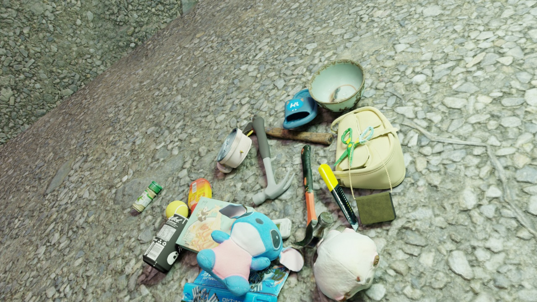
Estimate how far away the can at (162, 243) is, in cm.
103.9
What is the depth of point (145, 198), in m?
1.258
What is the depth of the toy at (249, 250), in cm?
83.5
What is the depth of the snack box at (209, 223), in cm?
97.7
